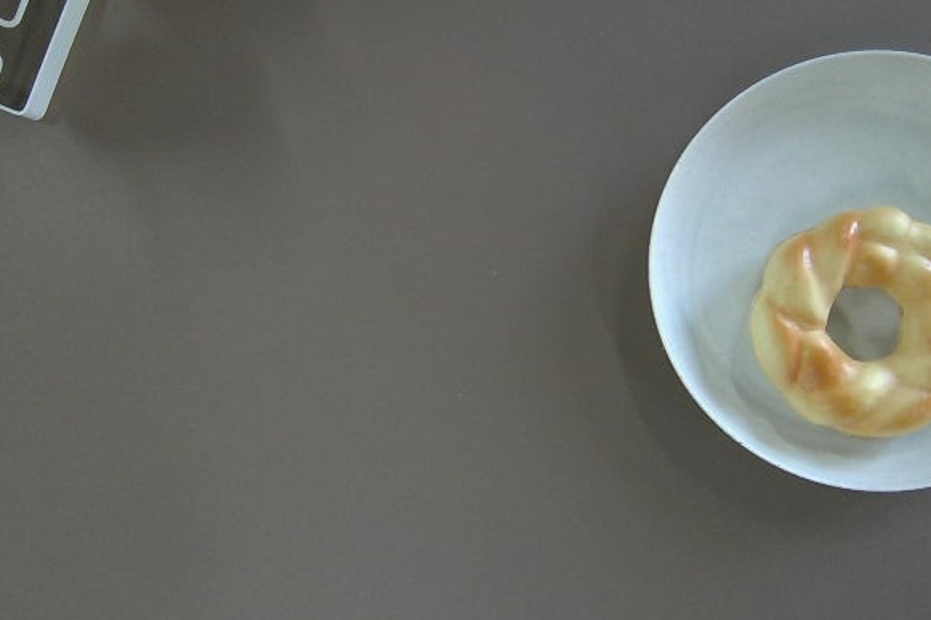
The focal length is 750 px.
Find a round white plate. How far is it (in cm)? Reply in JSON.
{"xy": [837, 133], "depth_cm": 34.9}
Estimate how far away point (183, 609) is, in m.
0.38
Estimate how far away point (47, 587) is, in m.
0.39
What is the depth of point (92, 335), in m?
0.39
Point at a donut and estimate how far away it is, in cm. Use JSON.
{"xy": [894, 394], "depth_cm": 32.0}
